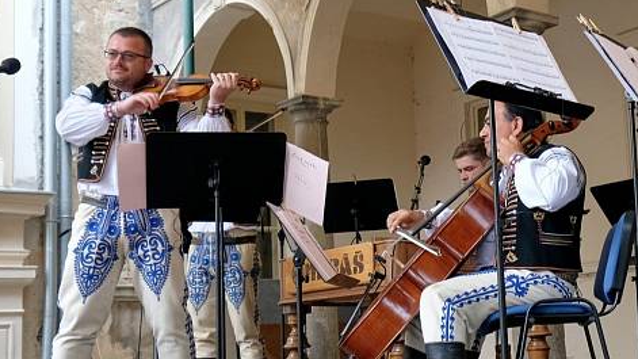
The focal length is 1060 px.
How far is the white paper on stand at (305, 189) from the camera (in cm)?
425.8
